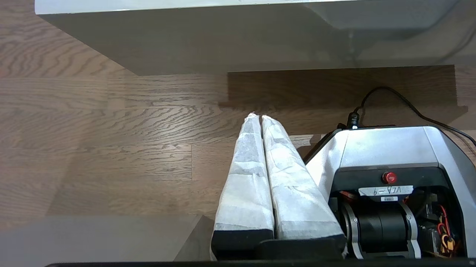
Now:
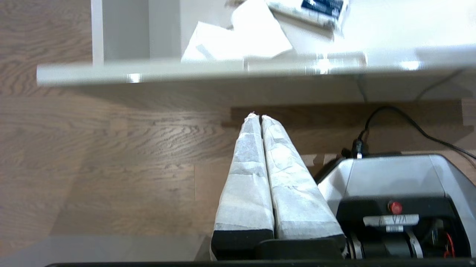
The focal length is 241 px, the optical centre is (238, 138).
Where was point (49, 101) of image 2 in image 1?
[47, 82]
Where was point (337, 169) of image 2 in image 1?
[333, 140]
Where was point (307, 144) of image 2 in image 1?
[304, 124]
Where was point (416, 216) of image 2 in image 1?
[410, 186]
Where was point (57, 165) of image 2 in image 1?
[55, 146]
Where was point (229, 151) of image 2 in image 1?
[226, 132]
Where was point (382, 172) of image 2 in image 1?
[377, 142]
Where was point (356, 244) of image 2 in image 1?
[352, 217]
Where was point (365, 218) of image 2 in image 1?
[360, 190]
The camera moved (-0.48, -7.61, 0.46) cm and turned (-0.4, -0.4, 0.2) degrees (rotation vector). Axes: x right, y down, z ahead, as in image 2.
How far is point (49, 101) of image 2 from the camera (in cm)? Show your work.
Match in image 1: (47, 82)
Lens distortion: small
Without the rotation = (47, 82) rotated by (0.4, 0.4, -0.2) degrees = (49, 81)
Disparity in y = 81 - 101 = -20 px
Pixels from centre = 81 - 138 = -57 px
Depth = (focal length · move down - pixels from centre · move ahead) / disparity = (241 · (-7.61) - (-57) · 0.46) / (-20) = (-1834.01 - (-26.22)) / (-20) = -1807.79 / (-20) = 90.4 cm
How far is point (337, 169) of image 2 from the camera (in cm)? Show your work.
Match in image 1: (333, 140)
Lens distortion: small
Without the rotation = (333, 140) rotated by (0.4, 0.4, -0.2) degrees = (335, 138)
Disparity in y = 138 - 169 = -31 px
Pixels from centre = 138 - 138 = 0 px
Depth = (focal length · move down - pixels from centre · move ahead) / disparity = (241 · (-7.61) - 0 · 0.46) / (-31) = (-1834.01 - 0) / (-31) = -1834.01 / (-31) = 59.2 cm
